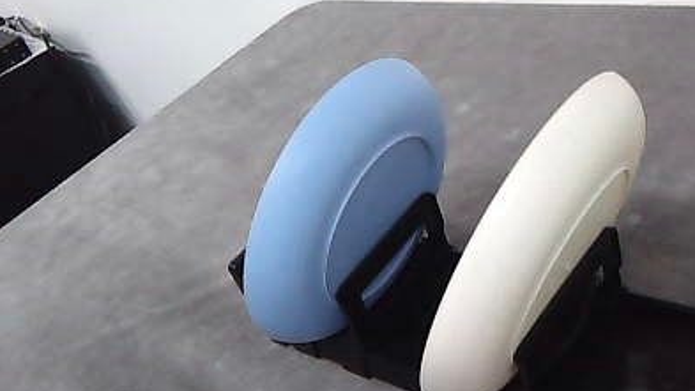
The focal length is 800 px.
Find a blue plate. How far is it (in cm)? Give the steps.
Position in the image: (366, 151)
Edge pixels: (256, 322), (423, 76)
Apparent size = √((423 − 256)² + (322 − 76)²) = 297 px
Physical size ≈ 18.3 cm
Distance from the camera = focal length × physical size / apparent size = 800 × 18.3 / 297 = 49.3 cm
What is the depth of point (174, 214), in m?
0.801
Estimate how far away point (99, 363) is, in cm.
65.5
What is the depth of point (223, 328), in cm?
63.5
